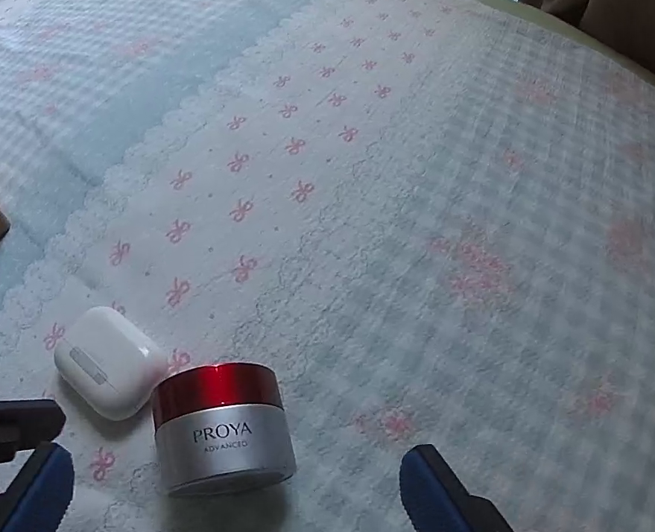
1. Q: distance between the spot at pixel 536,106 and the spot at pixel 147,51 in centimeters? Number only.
34.3
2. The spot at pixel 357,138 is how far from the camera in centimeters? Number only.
29.5
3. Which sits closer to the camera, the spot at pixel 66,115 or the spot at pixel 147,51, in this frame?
spot at pixel 66,115
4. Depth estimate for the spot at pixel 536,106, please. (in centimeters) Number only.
32.9
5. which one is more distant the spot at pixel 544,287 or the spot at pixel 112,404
spot at pixel 544,287
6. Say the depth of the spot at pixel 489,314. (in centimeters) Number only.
22.5
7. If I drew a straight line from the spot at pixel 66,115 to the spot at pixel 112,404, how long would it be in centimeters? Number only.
26.4
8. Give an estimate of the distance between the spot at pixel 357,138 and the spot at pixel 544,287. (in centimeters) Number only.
14.9
